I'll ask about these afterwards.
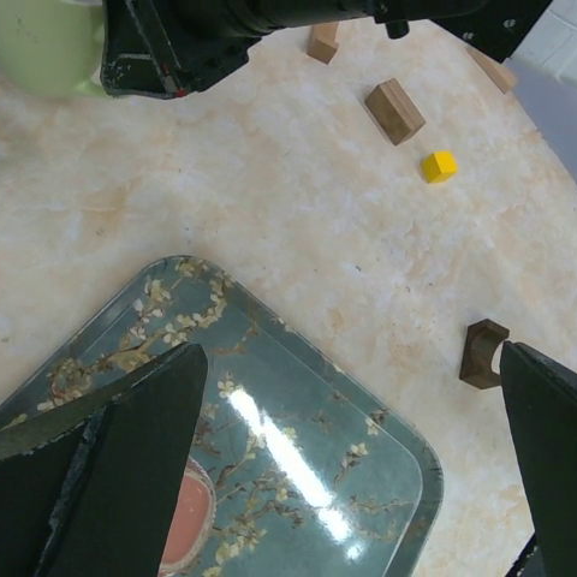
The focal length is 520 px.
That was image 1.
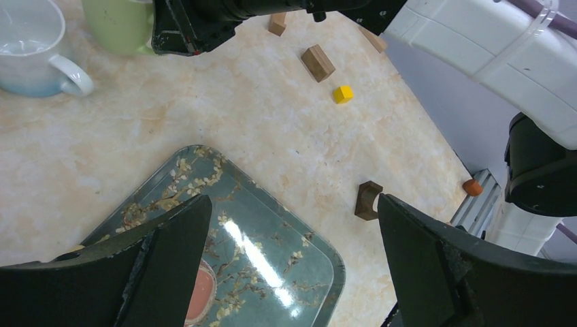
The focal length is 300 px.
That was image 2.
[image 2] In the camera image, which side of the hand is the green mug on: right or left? Left
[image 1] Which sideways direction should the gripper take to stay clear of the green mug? Right
